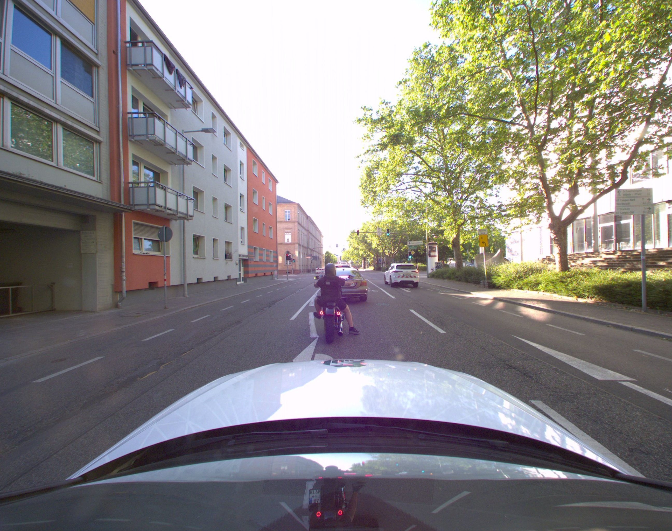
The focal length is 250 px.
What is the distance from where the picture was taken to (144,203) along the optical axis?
32.7ft

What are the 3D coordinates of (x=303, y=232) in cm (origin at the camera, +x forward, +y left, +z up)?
(5593, 822, 682)

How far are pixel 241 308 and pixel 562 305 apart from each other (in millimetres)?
11568

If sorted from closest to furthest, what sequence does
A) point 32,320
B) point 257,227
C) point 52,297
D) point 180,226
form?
point 32,320, point 52,297, point 180,226, point 257,227

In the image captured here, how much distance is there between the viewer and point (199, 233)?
1481 centimetres

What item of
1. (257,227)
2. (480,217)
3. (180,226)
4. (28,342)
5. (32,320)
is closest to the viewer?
(28,342)

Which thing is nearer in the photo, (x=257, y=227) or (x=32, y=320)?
(x=32, y=320)

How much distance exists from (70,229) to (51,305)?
299 centimetres

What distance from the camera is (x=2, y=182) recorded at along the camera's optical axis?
5.91m

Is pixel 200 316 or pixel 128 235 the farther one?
pixel 128 235

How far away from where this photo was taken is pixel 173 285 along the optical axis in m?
12.8

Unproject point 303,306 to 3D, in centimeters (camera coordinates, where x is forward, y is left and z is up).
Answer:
(951, 140, -160)

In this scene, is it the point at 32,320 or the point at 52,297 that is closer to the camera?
the point at 32,320

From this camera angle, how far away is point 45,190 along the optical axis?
6.58 meters

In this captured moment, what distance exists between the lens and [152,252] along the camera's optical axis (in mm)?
11657

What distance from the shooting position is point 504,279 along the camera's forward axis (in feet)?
44.2

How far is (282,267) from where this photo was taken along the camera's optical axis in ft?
160

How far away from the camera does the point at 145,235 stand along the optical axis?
11155 mm

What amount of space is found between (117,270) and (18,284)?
9.83ft

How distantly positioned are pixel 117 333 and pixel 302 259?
47.8 m

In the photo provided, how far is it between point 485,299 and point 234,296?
12.7 meters

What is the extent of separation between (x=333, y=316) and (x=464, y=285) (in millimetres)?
14967

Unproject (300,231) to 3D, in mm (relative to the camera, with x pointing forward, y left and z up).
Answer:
(52009, 8302, 6689)
